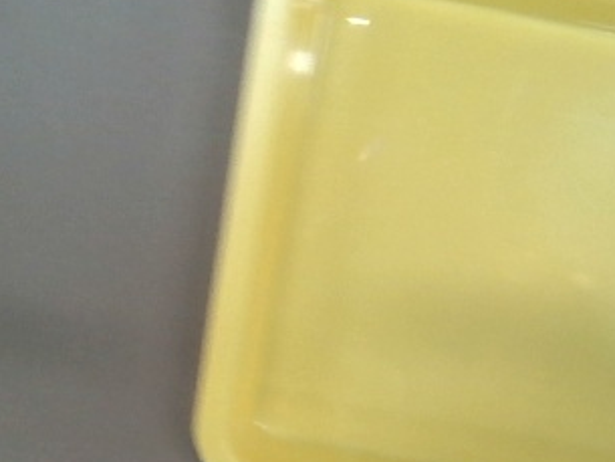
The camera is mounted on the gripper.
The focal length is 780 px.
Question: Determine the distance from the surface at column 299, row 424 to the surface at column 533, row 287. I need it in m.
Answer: Approximately 0.133 m.

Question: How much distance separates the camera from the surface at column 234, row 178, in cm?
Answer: 34.5 cm or so.

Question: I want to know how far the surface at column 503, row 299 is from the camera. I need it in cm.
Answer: It's 36.8 cm away.

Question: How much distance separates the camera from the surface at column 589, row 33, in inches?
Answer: I'd say 13.8 in.

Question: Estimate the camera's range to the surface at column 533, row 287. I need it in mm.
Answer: Its depth is about 366 mm.

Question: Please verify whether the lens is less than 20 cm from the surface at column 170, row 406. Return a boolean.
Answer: False

